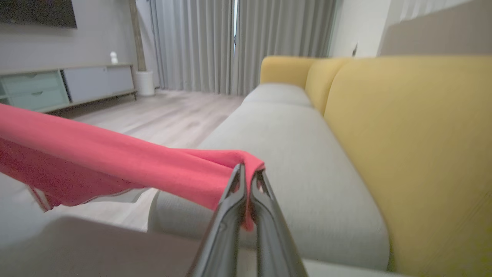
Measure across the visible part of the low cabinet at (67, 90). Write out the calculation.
True span ~ 35.3 cm
Edge pixels: (65, 68), (69, 106)
Span in the image = sqrt((69 - 65)**2 + (106 - 68)**2) = 38 px
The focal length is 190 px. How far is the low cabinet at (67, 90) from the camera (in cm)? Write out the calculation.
Depth = focal length * true span / span in the image = 190 * 35.3 / 38 = 176.5 cm
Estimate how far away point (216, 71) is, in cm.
337.2
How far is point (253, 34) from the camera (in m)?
3.028
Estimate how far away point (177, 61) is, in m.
3.414
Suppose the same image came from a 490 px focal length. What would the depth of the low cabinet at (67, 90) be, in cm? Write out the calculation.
Depth = focal length * true span / span in the image = 490 * 35.3 / 38 = 455.2 cm
